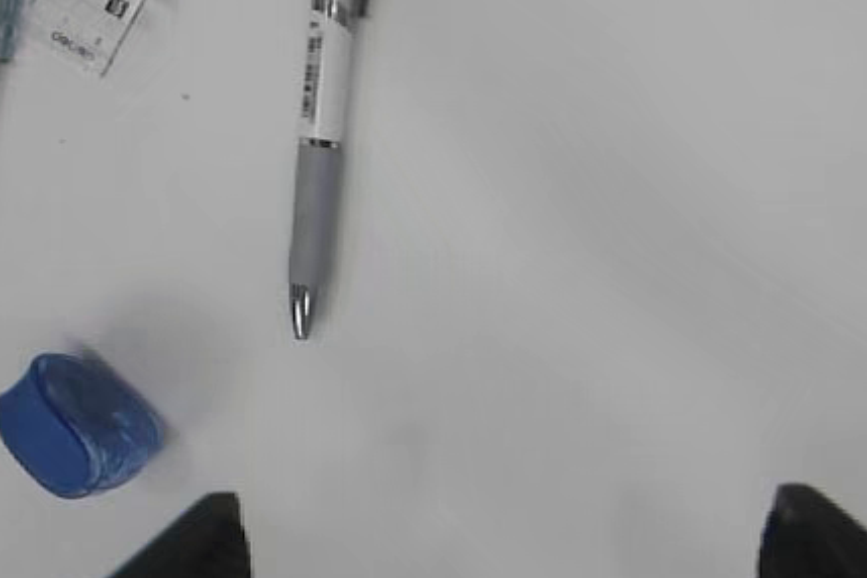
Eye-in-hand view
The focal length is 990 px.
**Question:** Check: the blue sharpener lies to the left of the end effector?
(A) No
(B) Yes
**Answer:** (B)

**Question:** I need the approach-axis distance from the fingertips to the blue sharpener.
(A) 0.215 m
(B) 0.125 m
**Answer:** (B)

